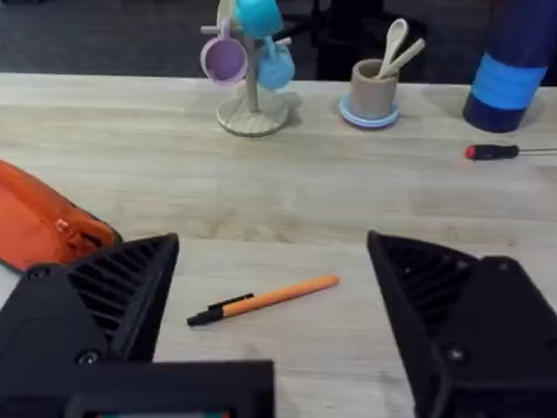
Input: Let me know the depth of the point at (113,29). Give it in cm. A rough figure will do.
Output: I'd estimate 273 cm.
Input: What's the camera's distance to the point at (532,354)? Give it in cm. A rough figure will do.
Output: That's 11 cm.
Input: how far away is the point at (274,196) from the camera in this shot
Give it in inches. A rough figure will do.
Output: I'd say 19 in.
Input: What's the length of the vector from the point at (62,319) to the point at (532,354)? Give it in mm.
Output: About 124 mm, straight-line.
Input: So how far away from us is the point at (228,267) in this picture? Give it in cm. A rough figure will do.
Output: It's 42 cm away.
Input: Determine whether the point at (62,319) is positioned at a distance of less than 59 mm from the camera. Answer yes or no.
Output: No
